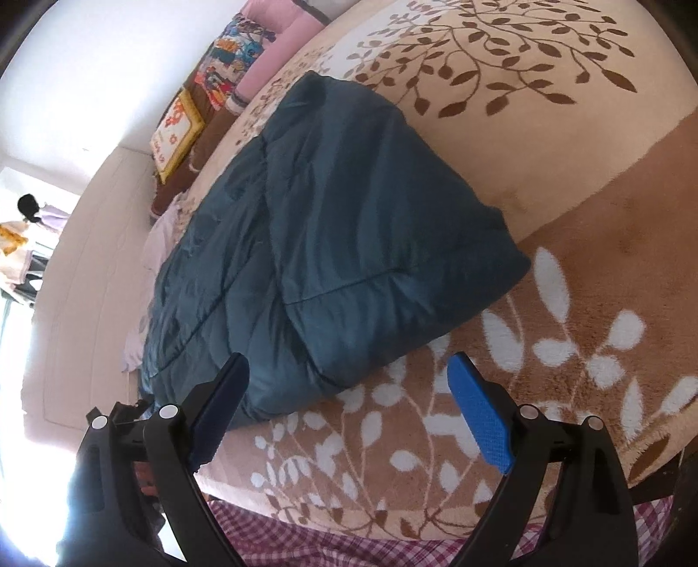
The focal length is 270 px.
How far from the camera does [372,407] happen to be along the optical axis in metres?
0.168

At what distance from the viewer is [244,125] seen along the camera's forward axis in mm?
617

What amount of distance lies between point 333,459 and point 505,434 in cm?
15.7

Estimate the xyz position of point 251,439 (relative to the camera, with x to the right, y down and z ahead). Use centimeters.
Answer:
(-10.6, 17.0, 25.3)

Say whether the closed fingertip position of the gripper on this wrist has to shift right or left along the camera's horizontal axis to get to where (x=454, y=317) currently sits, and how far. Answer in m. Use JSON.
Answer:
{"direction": "right", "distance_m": 0.049}

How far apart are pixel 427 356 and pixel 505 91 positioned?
0.208 metres

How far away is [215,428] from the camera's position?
0.073m

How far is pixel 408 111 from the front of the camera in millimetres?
205

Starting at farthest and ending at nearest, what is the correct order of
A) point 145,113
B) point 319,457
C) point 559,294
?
point 145,113, point 319,457, point 559,294

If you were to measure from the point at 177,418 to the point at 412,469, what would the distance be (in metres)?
0.141

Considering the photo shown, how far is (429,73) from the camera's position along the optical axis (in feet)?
0.656

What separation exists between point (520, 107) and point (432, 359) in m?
0.188

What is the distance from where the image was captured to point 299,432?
0.677 feet

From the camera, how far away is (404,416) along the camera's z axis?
0.152 meters

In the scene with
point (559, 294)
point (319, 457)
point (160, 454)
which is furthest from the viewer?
point (319, 457)

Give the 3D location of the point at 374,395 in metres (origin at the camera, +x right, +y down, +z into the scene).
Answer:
(0.019, 0.072, 0.169)

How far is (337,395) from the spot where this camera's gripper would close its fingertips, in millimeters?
74

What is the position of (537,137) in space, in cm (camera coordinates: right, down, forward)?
(12.4, -9.7, 12.3)

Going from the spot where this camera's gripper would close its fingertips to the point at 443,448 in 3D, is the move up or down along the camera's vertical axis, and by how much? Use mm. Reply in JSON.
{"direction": "down", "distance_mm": 58}

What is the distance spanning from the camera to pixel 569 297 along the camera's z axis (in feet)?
0.333

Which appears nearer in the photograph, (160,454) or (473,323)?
(160,454)

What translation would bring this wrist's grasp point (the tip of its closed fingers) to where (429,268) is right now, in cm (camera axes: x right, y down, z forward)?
(3.4, -4.4, -1.7)

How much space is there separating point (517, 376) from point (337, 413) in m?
0.128

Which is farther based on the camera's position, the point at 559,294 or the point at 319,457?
the point at 319,457

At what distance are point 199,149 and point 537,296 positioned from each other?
3.696 feet

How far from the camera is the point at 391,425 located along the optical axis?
155 millimetres

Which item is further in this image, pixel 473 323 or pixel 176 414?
pixel 473 323
